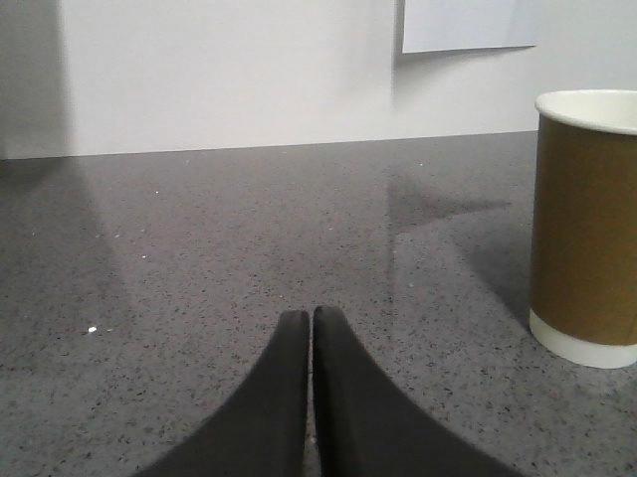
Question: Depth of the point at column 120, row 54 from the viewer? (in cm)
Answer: The camera is 60.4 cm from the point at column 120, row 54.

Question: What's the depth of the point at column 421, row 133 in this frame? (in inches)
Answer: Roughly 26.4 in.

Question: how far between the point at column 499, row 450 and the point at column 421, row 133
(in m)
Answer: Looks like 0.514 m.

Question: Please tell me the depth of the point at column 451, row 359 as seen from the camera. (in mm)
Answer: Approximately 258 mm.

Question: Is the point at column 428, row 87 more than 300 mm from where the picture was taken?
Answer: Yes

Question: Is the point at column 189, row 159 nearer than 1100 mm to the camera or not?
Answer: Yes

